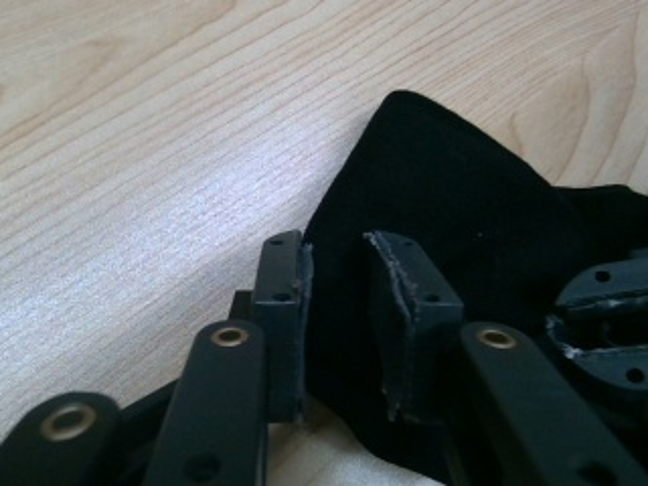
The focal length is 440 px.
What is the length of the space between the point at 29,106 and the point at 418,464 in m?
0.129

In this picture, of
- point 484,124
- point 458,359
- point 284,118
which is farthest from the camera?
point 484,124

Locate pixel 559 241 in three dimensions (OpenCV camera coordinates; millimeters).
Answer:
(63, 0, 122)

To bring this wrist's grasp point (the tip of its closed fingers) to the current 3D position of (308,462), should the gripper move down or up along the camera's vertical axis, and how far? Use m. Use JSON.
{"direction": "down", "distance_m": 0.043}

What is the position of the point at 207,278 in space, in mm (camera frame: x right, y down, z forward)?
(-29, 9, 108)

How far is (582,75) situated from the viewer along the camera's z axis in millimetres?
181

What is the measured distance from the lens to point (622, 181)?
162mm

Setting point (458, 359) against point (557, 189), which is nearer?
point (458, 359)

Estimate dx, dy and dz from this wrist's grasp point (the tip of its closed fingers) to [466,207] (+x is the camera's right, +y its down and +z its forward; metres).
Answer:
(0.035, -0.016, 0.006)

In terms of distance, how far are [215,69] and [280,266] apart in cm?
8.1

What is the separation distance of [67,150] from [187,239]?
0.131 feet

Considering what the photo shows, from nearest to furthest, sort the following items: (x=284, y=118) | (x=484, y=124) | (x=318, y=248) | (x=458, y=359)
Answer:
(x=458, y=359), (x=318, y=248), (x=284, y=118), (x=484, y=124)

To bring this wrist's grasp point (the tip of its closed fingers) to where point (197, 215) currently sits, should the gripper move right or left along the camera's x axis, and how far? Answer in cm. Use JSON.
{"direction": "left", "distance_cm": 3.6}

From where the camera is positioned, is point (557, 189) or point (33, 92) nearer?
point (33, 92)

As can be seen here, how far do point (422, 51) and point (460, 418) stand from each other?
5.27 inches

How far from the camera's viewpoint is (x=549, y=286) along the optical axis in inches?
4.52

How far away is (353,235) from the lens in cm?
10.5

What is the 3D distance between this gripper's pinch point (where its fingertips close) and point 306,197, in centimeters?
2.2

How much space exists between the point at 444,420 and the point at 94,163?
102 millimetres

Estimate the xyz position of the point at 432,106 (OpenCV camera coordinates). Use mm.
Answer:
(31, -40, 130)

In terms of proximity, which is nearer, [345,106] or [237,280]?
[237,280]

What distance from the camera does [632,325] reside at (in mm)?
95

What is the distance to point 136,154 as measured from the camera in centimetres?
11.5

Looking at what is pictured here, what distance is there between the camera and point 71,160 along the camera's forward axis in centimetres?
10.9

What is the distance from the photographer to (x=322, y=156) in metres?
0.131

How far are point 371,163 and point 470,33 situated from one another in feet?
0.311

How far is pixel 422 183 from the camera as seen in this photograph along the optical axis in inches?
4.62
